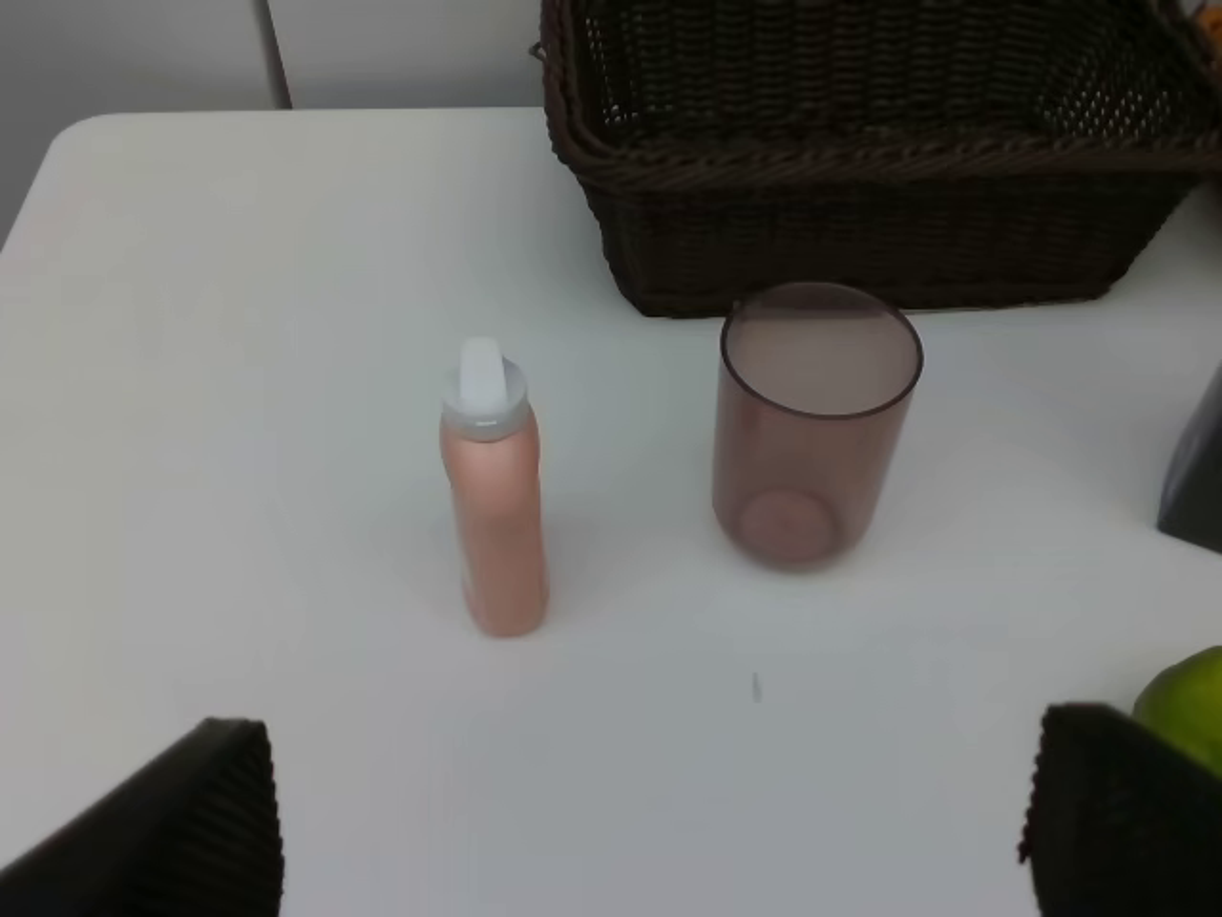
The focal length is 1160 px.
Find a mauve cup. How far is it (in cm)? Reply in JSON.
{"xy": [821, 362], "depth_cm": 43.9}
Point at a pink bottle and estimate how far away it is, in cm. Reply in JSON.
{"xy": [489, 430], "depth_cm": 37.1}
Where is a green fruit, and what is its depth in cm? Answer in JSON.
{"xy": [1177, 707], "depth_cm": 36.6}
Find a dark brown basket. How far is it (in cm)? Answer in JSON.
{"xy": [940, 153], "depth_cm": 46.5}
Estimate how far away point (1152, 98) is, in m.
0.554
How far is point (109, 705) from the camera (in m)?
0.422
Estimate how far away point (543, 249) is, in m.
0.591
